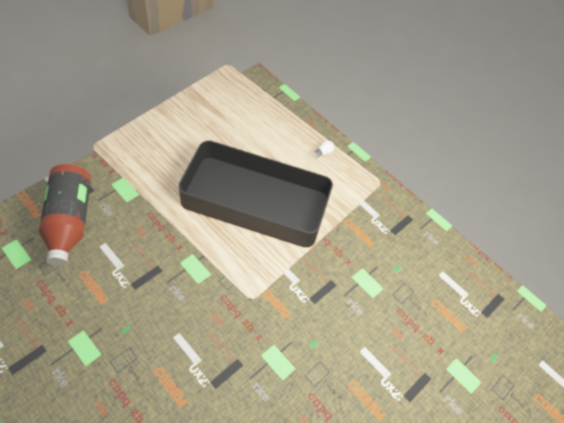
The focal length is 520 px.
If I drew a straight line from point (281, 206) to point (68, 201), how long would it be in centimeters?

36.3 cm.

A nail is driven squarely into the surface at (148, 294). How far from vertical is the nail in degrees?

0 deg.

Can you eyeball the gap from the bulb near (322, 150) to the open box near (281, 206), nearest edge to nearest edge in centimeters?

6.5 cm.

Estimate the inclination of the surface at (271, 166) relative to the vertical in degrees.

0 deg.

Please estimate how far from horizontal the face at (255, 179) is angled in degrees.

0 deg.

